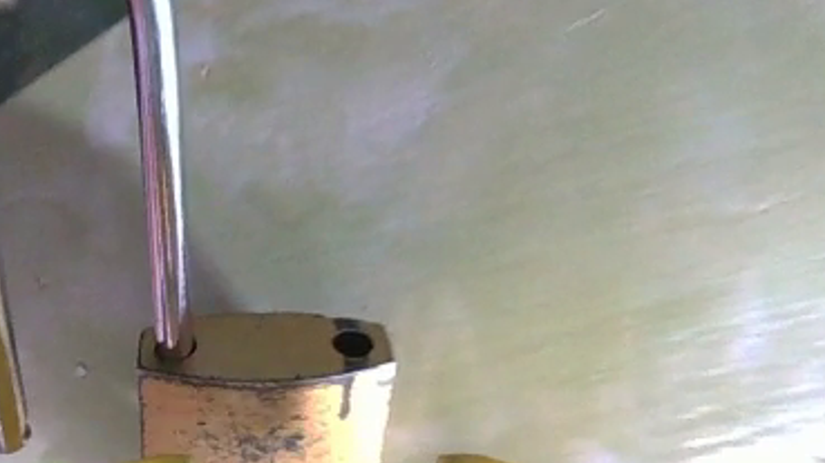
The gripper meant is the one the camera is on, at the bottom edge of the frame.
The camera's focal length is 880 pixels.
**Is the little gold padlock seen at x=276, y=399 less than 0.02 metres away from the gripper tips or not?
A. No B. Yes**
B. Yes

